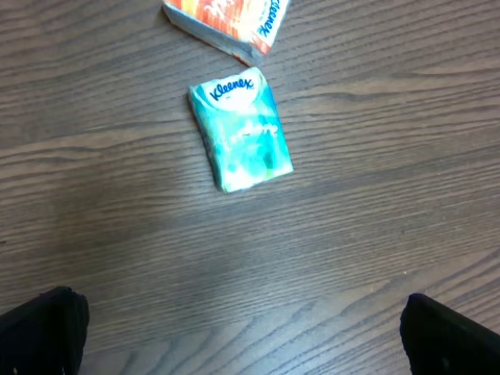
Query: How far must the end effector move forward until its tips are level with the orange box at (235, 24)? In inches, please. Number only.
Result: 6.7
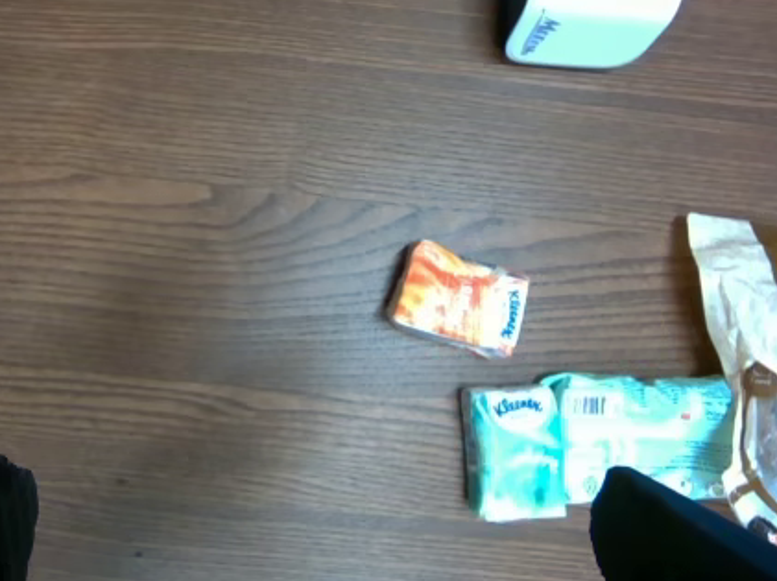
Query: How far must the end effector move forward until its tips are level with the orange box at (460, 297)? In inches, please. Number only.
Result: 9.4
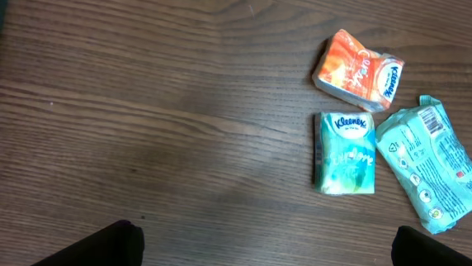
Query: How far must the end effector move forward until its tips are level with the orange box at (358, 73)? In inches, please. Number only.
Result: 6.8
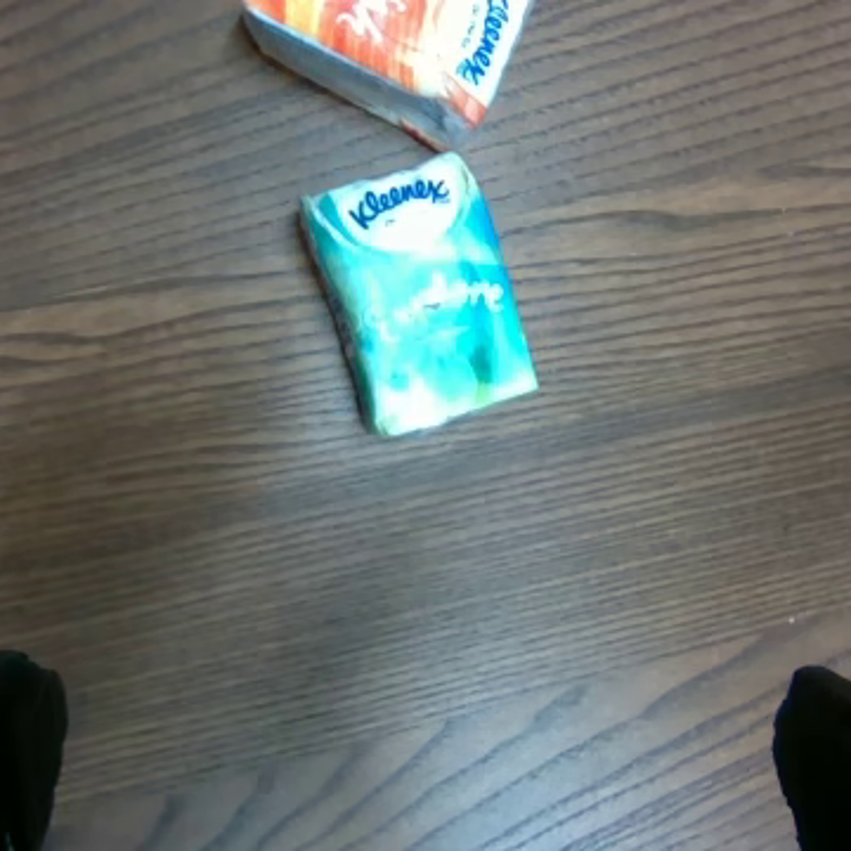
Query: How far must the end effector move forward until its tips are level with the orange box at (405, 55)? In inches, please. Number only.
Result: 6.7
